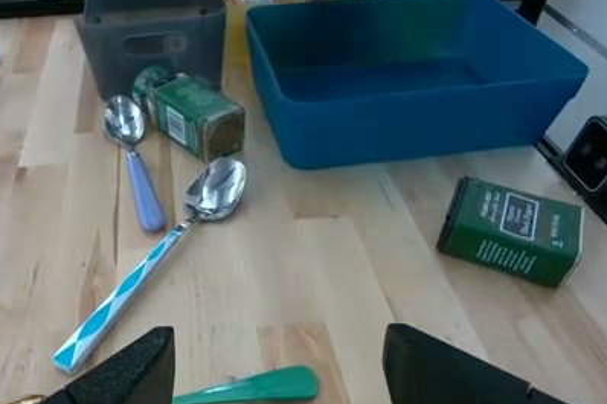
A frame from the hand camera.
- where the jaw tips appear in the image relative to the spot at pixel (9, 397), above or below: above
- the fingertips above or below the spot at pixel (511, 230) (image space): below
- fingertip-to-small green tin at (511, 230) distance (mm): 267
